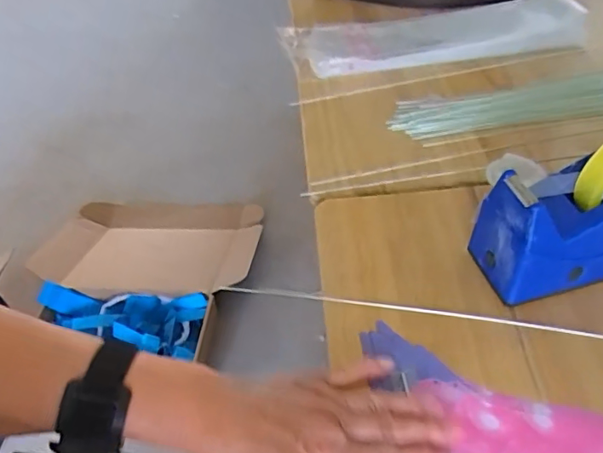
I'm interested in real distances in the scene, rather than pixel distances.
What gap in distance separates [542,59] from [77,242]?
41.41 inches

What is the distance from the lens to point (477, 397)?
0.357 m

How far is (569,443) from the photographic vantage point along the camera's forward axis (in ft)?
1.068

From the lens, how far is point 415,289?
428 millimetres

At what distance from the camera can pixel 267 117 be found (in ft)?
5.027

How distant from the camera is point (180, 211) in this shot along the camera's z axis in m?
1.282

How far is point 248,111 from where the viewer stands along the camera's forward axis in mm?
1613

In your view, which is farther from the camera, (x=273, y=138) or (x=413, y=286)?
(x=273, y=138)

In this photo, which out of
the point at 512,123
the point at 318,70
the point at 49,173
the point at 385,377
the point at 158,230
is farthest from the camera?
the point at 49,173

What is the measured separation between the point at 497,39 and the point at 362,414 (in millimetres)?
575

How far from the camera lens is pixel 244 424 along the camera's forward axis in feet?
1.027

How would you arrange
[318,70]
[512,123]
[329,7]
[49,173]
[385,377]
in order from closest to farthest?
[385,377], [512,123], [318,70], [329,7], [49,173]

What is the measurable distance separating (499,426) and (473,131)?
0.344 metres

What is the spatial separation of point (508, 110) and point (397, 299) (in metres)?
0.299

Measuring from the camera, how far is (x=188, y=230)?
125.5cm

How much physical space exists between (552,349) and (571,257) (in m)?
0.072

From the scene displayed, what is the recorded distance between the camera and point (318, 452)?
0.311 metres

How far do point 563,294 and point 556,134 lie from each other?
239 mm

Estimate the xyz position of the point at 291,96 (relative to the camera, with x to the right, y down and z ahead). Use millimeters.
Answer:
(-24, -361, 1490)

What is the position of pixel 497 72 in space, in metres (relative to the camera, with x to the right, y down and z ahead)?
(0.254, -0.197, 0.669)

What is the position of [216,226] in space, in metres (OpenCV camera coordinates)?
(-0.198, 0.001, 1.250)

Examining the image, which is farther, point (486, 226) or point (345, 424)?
point (486, 226)

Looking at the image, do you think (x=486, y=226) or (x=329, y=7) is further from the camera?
(x=329, y=7)
